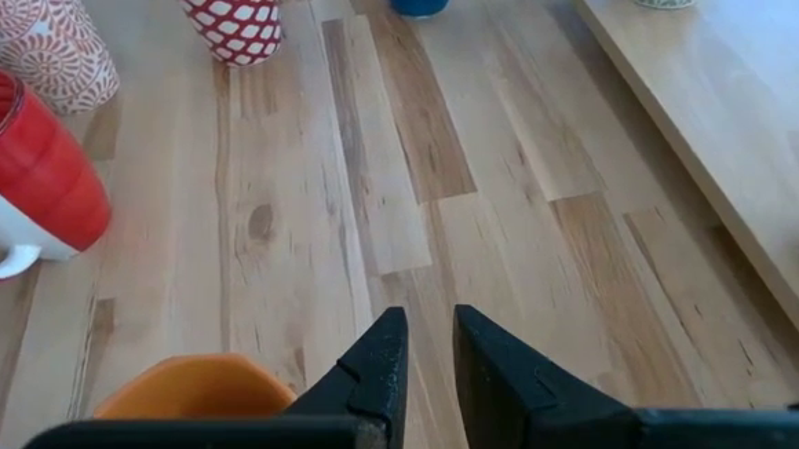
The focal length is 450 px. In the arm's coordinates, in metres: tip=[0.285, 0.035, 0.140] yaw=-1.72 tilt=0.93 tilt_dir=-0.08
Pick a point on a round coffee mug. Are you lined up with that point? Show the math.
Round coffee mug: at (24, 200)
Spot straight below the gripper: (433, 435)
Offset right in the image ≈ -0.224 m
Offset up in the image ≈ 0.113 m
Image right, in the arm's axes = (cos(yaw), sin(yaw)) = (cos(-1.72), sin(-1.72)) = (-0.149, -0.989)
Image up, in the arm's axes = (-sin(yaw), cos(yaw)) = (0.989, -0.149)
Move = offset right × image right + offset up × image up = -0.224 × (-0.149, -0.989) + 0.113 × (0.989, -0.149) = (0.145, 0.205) m
New position = tip + move = (0.285, 0.035) + (0.145, 0.205) = (0.430, 0.240) m
Length of the move = √(0.145² + 0.205²) = 0.251 m
Lined up (within 0.02 m)? 0.251 ≥ 0.02, so no
